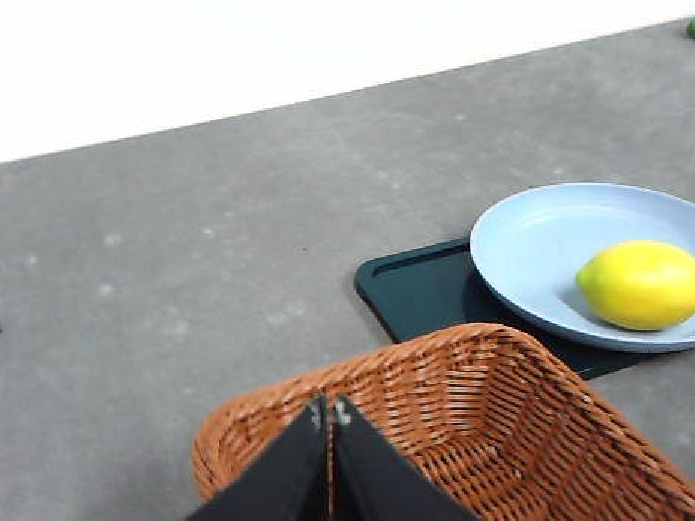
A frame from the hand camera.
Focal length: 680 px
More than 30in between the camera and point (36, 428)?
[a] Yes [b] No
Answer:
b
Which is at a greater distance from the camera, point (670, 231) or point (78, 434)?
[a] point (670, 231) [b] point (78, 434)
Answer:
a
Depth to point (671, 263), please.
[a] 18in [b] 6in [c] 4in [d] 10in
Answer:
a
